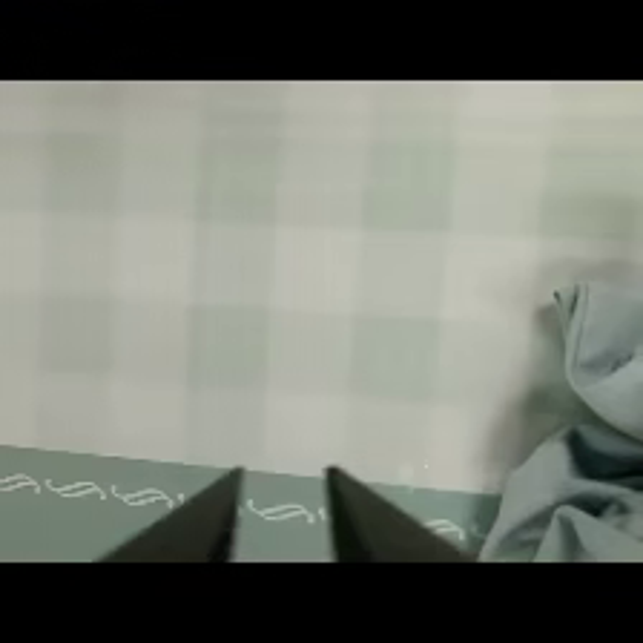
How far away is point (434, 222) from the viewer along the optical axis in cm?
30.8

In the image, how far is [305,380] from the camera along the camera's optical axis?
0.323 metres

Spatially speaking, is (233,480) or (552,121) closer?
(233,480)

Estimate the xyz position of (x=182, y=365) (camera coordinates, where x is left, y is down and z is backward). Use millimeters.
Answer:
(49, 4, -331)

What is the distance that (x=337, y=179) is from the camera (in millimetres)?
312

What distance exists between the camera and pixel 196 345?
0.329 m

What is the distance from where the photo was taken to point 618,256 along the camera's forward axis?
0.977 ft

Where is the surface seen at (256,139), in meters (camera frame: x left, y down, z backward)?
(0.011, -0.105, -0.316)

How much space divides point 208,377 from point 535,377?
15.7 cm

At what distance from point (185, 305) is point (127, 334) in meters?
0.034

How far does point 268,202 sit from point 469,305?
4.24 inches

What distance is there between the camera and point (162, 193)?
0.325m

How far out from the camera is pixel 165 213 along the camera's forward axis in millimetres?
326

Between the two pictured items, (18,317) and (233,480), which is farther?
(18,317)

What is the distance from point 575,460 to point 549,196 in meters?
0.121

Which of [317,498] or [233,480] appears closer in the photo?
[233,480]

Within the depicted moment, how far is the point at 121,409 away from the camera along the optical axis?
13.28 inches

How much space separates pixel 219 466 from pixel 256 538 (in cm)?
4.1

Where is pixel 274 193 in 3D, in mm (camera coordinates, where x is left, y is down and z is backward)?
(2, -79, -317)

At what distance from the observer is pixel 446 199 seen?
306mm
